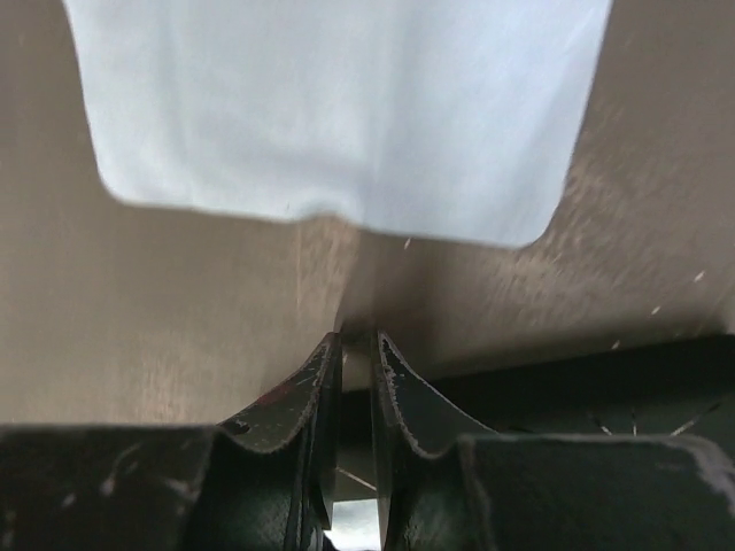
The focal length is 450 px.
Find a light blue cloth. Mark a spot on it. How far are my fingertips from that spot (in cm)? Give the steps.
Where the fingertips would meet: pixel (356, 340), depth: about 14.9 cm
Light blue cloth: pixel (407, 117), depth: about 12.1 cm
Forward = object depth - fingertip depth = 12.1 - 14.9 = -2.8 cm
Right of the fingertips: about 1.4 cm
Down from the fingertips: about -6.4 cm
Distance = sqrt(forward^2 + right^2 + down^2) = sqrt((-2.8)^2 + 1.4^2 + (-6.4)^2) = 7.1 cm
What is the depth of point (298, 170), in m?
0.13
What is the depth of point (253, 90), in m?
0.12
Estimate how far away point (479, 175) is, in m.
0.12
